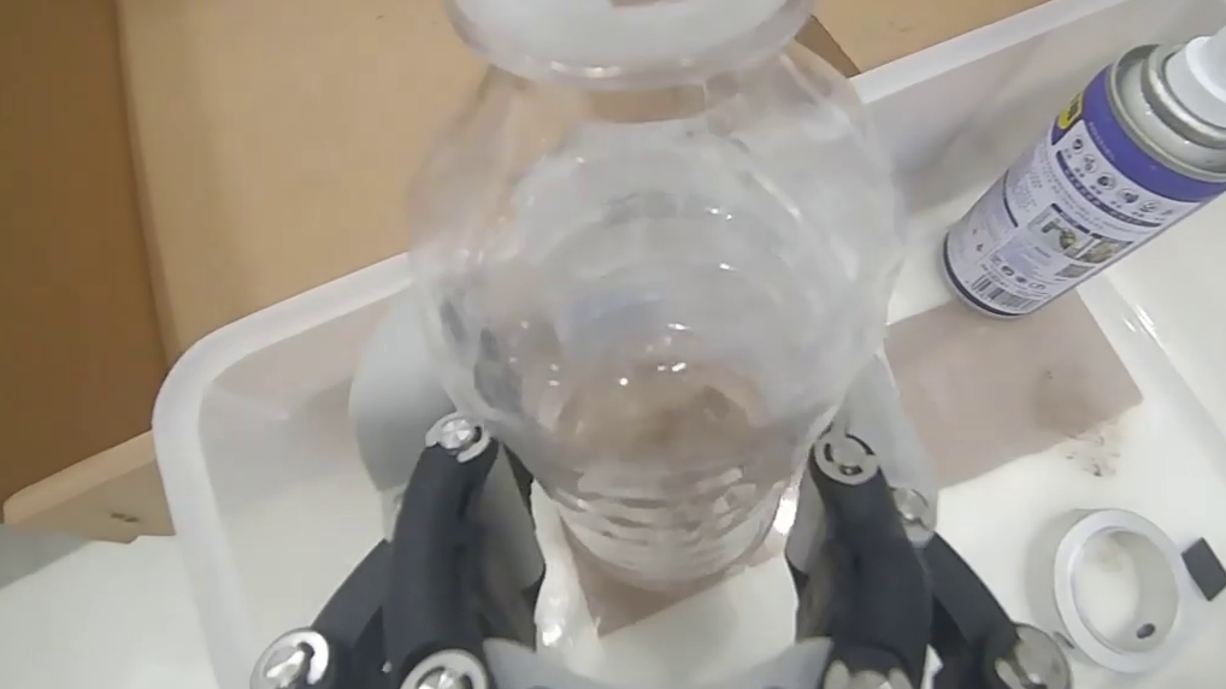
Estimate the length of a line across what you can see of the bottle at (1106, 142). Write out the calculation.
Actual size ≈ 4.3 cm
Edges: (1076, 95), (1164, 229)
Size in pixels = sqrt((1164 - 1076)^2 + (229 - 95)^2) = 160 px
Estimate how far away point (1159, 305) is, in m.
0.22
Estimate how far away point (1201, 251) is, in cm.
23.2
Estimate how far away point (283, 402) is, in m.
0.12
